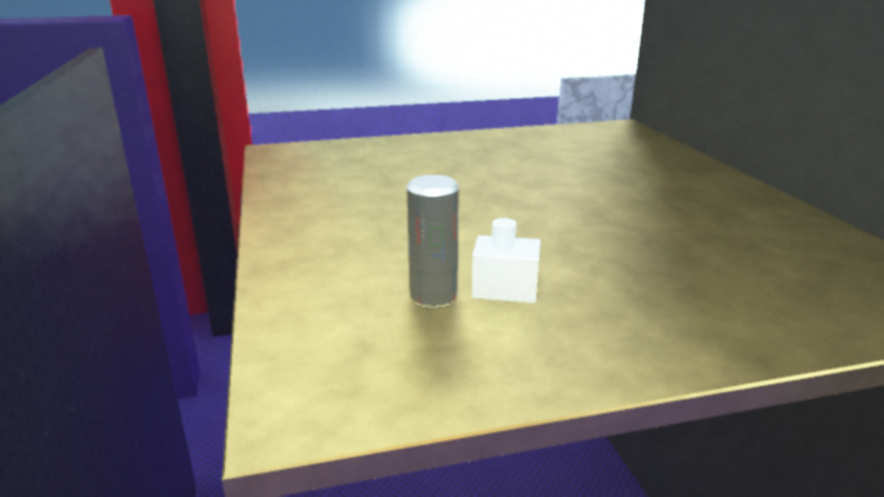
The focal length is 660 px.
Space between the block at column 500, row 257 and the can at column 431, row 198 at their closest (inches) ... 0.6
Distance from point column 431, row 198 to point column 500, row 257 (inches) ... 4.2
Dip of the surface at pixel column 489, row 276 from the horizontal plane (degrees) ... 90
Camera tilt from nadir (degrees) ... 65
